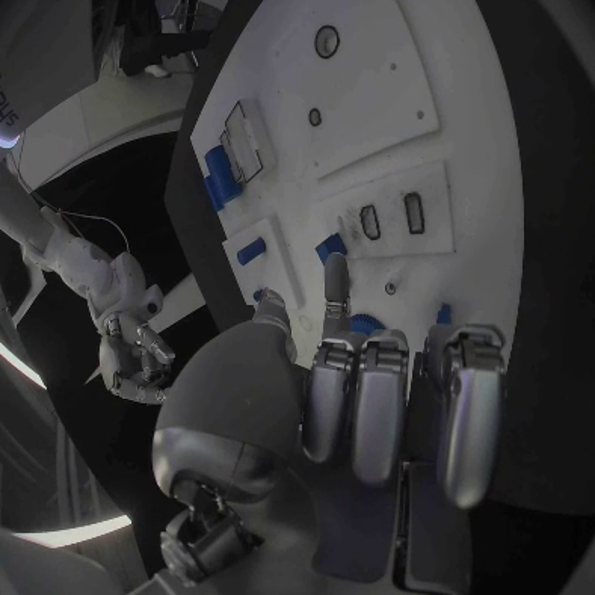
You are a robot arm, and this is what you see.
Q: Camera distance of the surface at (434, 186)? A rough figure will do.
A: 11 centimetres
Q: For this image, determine the depth of the surface at (471, 317). A rough figure will do.
A: 13 centimetres
Q: How far does the camera sit from the surface at (224, 169)? A rough figure will do.
A: 23 centimetres
Q: Camera-to-surface at (413, 206) range? A rough figure will do.
A: 13 centimetres
